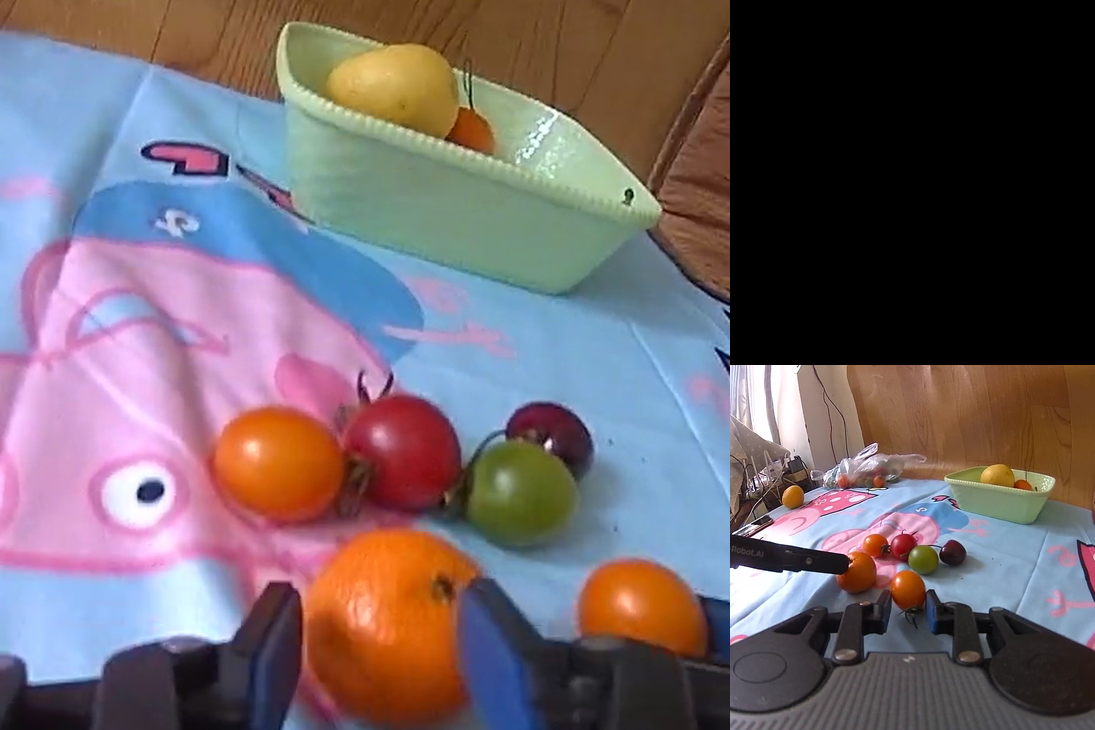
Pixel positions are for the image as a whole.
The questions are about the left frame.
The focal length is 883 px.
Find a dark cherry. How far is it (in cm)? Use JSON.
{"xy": [548, 429], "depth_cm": 25.8}
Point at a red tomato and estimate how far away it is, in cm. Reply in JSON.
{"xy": [405, 453], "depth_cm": 22.4}
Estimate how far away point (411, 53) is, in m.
0.40
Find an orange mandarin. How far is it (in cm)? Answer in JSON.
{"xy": [388, 600], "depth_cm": 16.1}
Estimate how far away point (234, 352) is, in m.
0.26
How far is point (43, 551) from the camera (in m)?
0.18
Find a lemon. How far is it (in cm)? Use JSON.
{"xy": [393, 90], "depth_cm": 39.6}
